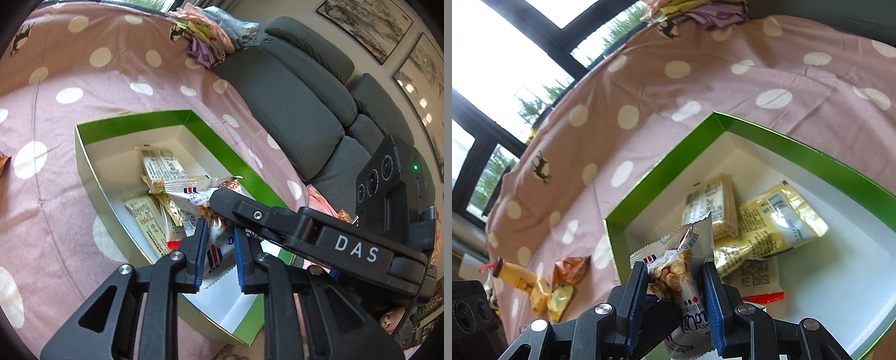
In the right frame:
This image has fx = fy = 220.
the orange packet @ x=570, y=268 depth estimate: 33 cm
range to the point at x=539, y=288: 40 cm
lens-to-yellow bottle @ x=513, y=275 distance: 45 cm
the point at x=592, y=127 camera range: 60 cm
